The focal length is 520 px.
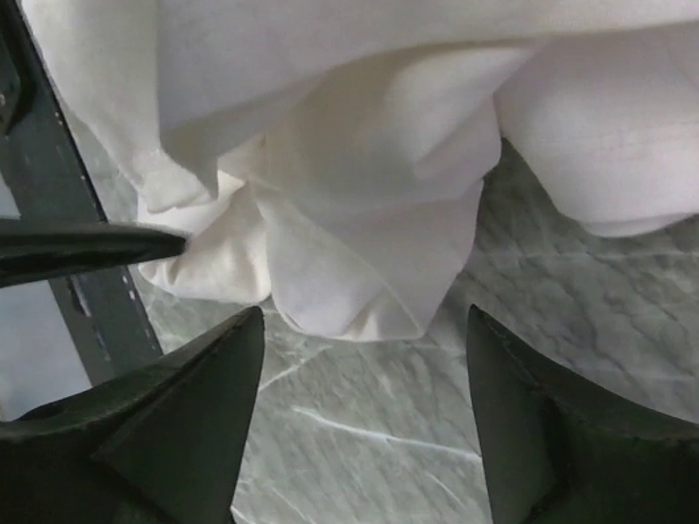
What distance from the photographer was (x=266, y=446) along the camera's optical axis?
0.278 m

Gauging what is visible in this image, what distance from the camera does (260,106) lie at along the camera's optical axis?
0.333 feet

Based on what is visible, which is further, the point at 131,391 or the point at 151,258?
the point at 151,258

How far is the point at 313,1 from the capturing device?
0.301 feet

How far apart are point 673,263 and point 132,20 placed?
0.515 feet

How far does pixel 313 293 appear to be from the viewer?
0.175 metres

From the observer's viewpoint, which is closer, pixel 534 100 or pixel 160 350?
pixel 534 100

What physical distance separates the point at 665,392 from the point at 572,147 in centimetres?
7.6

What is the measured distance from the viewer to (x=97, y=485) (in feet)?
0.217

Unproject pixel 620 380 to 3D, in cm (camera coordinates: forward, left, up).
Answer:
(14.5, -7.8, -3.4)

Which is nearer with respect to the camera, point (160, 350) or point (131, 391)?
point (131, 391)

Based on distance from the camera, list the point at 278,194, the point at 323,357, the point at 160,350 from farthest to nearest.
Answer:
the point at 160,350
the point at 323,357
the point at 278,194

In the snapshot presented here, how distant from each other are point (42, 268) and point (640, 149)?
122 mm

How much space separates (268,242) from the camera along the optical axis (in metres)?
0.179

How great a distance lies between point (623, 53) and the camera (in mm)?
109

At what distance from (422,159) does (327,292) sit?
2.96 inches

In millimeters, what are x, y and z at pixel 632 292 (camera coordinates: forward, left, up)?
(137, -77, -8)

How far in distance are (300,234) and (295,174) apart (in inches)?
1.41

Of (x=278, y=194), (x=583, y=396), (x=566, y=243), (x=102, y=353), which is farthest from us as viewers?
(x=102, y=353)

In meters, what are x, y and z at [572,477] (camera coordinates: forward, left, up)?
(0.063, -0.028, -0.027)

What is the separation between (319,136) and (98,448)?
0.081 metres

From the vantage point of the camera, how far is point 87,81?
15.3 centimetres

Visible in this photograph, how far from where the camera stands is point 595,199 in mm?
115
